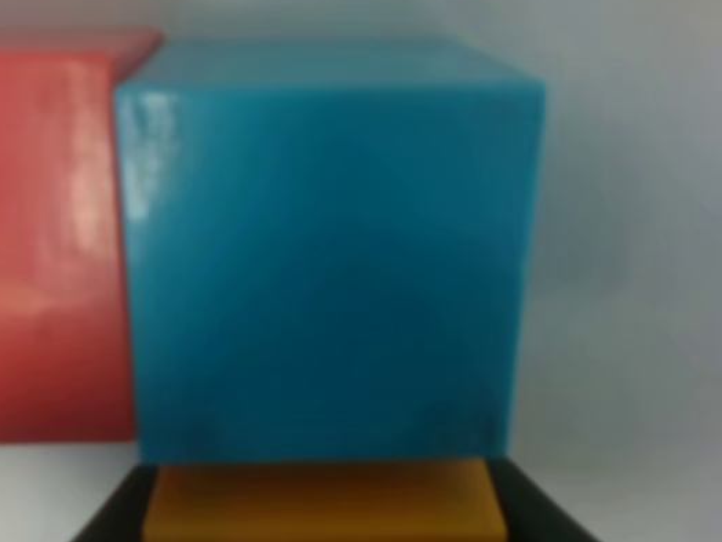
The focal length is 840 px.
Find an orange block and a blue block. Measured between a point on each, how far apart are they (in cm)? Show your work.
Orange block: at (334, 541), depth: about 9.8 cm
Blue block: at (328, 199), depth: about 8.1 cm
Gap across the image: about 3.8 cm
Depth gap = 9.8 - 8.1 = 1.7 cm
Total distance = sqrt(gap across the image^2 + depth gap^2) = sqrt(3.8^2 + 1.7^2) = 4.2 cm
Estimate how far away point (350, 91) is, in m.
0.077
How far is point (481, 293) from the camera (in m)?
0.084
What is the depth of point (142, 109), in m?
0.078
